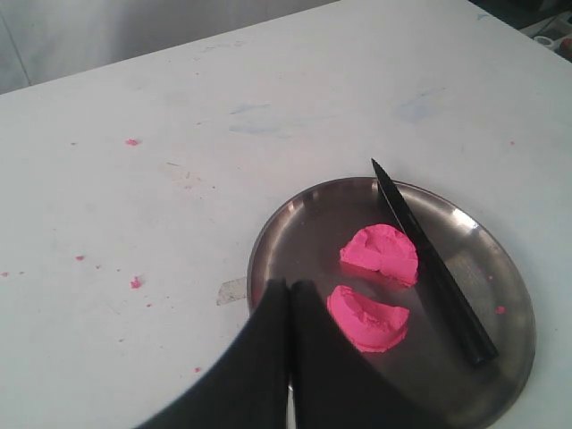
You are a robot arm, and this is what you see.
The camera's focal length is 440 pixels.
I'd like the distance from the camera to the surface at column 419, row 53. [cm] No need to be exact. Answer: 73
Let me know the depth of the surface at column 433, row 79. [cm] No need to be exact. Answer: 68
State how much farther from the camera the surface at column 567, row 147 is than the surface at column 288, row 230. [cm] No need to be exact. Answer: 12
closer one? the surface at column 299, row 298 / the surface at column 33, row 371 Answer: surface at column 299, row 298
